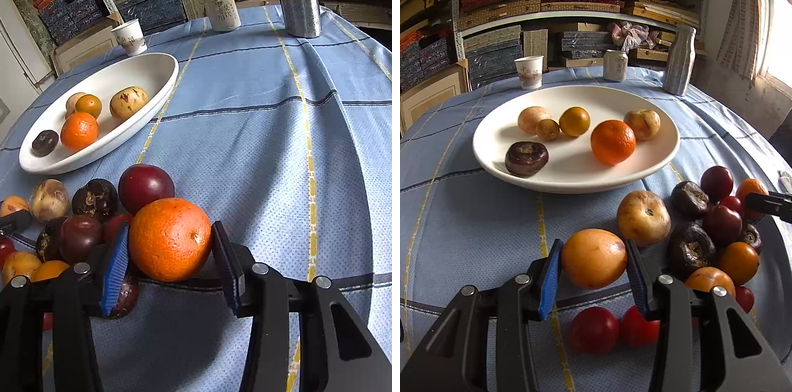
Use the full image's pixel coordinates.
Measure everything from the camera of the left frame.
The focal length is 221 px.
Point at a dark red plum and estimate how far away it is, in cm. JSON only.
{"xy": [145, 187], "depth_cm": 14.1}
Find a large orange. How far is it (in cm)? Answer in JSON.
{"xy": [170, 239], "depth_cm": 10.0}
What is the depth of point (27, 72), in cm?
121.8
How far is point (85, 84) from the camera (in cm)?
36.2
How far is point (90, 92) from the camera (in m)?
0.360
